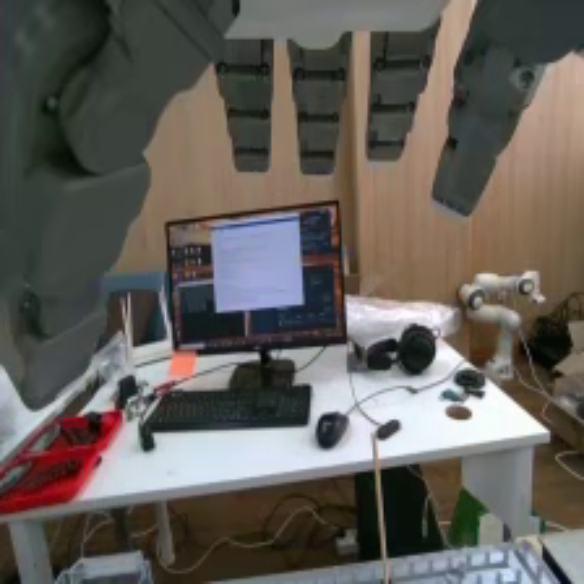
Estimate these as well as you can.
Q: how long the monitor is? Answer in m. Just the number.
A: 0.509
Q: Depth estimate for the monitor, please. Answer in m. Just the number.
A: 1.054
